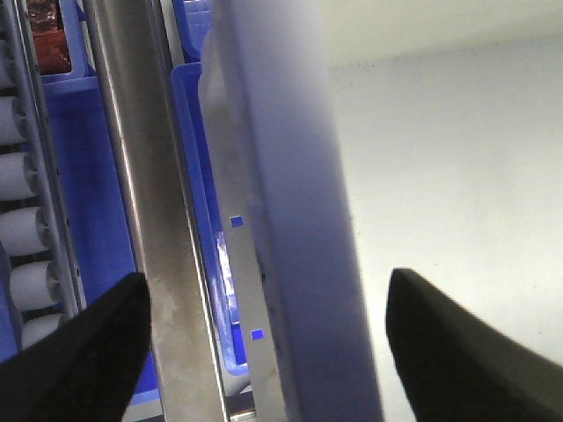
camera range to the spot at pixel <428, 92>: 0.304 meters.
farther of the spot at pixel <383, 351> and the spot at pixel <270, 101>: The spot at pixel <383, 351>.
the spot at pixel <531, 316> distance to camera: 0.311 meters.
